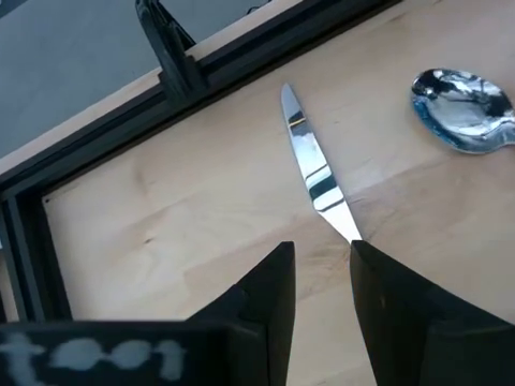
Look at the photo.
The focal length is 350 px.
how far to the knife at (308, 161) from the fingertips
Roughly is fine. 108 mm.
